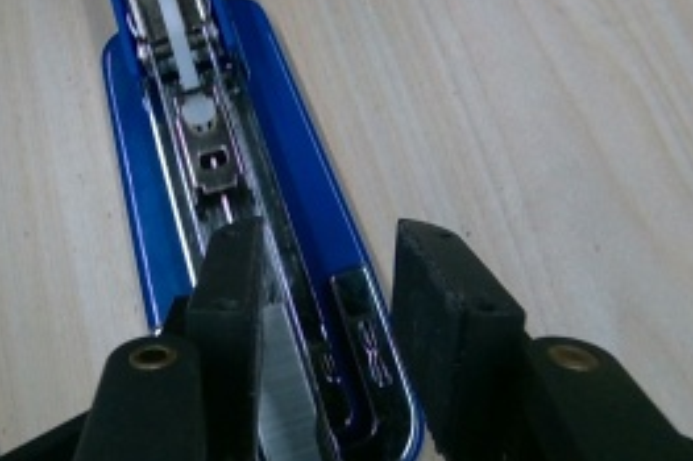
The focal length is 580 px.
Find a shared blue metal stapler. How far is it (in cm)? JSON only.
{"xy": [222, 154], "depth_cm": 13.1}
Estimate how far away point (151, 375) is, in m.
0.07
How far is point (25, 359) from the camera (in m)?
0.15
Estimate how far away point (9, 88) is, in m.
0.17
